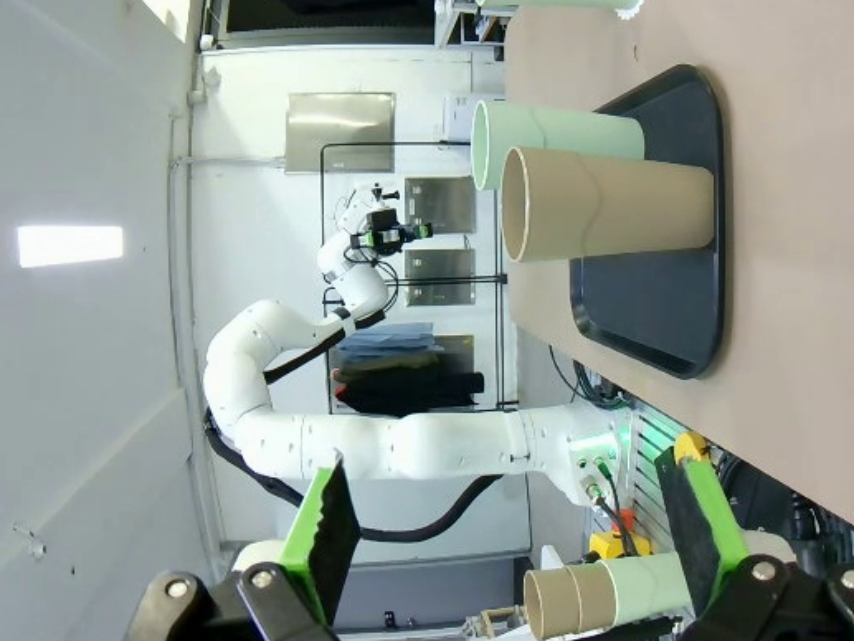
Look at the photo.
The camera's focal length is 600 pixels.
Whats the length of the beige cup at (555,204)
16.6 centimeters.
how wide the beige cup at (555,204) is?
7.0 centimeters.
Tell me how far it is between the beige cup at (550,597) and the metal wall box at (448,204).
409.3 centimeters.
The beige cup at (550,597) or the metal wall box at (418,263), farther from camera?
The metal wall box.
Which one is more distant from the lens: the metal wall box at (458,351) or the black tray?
The metal wall box.
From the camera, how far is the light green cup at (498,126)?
51.5 centimeters.
